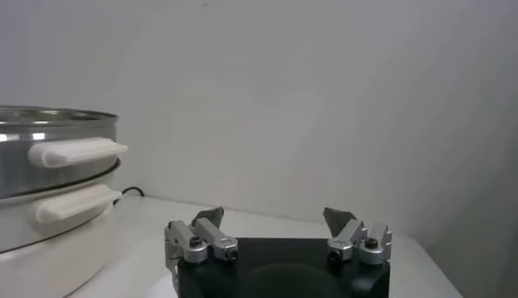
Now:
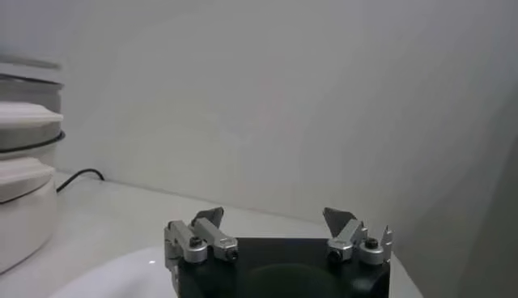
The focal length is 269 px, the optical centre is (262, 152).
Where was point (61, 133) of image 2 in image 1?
[117, 159]
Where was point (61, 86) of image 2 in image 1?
[116, 118]
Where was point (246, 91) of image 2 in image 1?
[273, 107]
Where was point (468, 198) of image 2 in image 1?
[499, 199]
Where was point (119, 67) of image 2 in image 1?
[153, 91]
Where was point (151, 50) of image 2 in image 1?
[183, 74]
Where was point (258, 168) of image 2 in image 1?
[288, 178]
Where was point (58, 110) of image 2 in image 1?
[115, 139]
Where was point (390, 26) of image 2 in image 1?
[410, 36]
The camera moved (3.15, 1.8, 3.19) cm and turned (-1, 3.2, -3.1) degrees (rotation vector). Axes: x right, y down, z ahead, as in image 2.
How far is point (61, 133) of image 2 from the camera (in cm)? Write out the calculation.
Match in image 1: (117, 159)
Lens distortion: small
With the camera's turn undone = (117, 159) rotated by (1, -3.2, 3.1) degrees = (97, 146)
Disparity in x = 97 - 61 = 36 px
Pixels from centre = 97 - 262 = -165 px
Depth = (focal length * move right - pixels from centre * move ahead) / disparity = (269 * 3.15 - (-165) * 3.19) / 36 = (847.35 - (-526.35)) / 36 = 1373.7 / 36 = 38.2 cm
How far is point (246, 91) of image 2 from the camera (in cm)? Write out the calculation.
Match in image 1: (273, 107)
Lens distortion: small
With the camera's turn undone = (273, 107) rotated by (1, -3.2, 3.1) degrees = (261, 102)
Disparity in x = 261 - 246 = 15 px
Pixels from centre = 261 - 262 = -1 px
Depth = (focal length * move right - pixels from centre * move ahead) / disparity = (269 * 3.15 - (-1) * 3.19) / 15 = (847.35 - (-3.19)) / 15 = 850.54 / 15 = 56.7 cm
